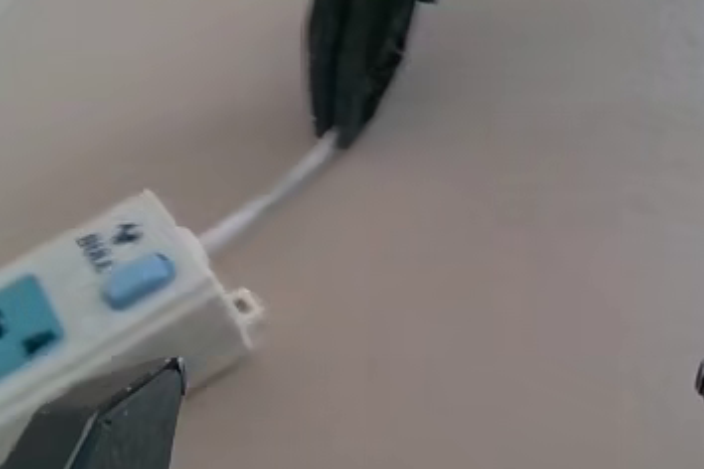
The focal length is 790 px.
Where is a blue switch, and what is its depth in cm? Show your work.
Pixel: (138, 279)
Opposite edges: (103, 298), (171, 260)
Size in the image = sqrt((171 - 103)^2 + (298 - 260)^2) = 78 px
True size: about 2.3 cm
Distance from the camera = focal length * true size / size in the image = 790 * 2.3 / 78 = 23.3 cm
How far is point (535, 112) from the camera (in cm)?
30.4
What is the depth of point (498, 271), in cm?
26.0
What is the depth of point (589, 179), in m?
0.278
